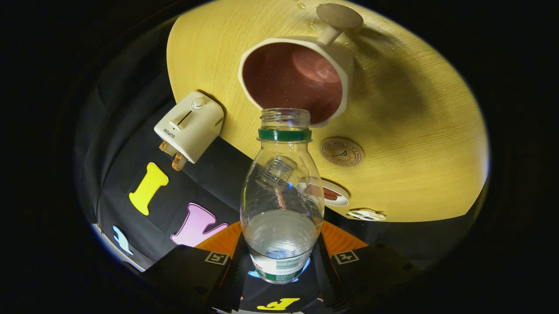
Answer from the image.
Operator: Can you tell how far the point at column 191, row 236 is from the camera?
[a] 0.216 meters [b] 0.464 meters [c] 0.316 meters [d] 0.680 meters
Robot: b
Operator: Can you tell how far the point at column 218, row 111 is from the camera?
[a] 0.185 meters [b] 0.315 meters
Robot: b
Operator: Can you tell how far the point at column 369, row 100 is from the camera?
[a] 0.153 meters [b] 0.584 meters [c] 0.299 meters
Robot: a
